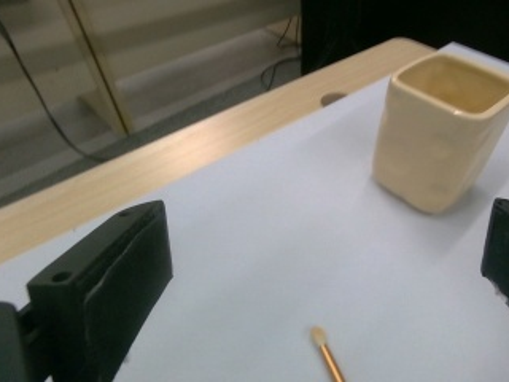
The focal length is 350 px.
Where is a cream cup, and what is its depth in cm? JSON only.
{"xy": [441, 131], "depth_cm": 25.1}
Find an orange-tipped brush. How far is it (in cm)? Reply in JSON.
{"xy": [323, 352], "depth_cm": 22.8}
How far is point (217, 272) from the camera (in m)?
0.274
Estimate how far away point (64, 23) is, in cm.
110.7
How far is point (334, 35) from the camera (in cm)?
128.0
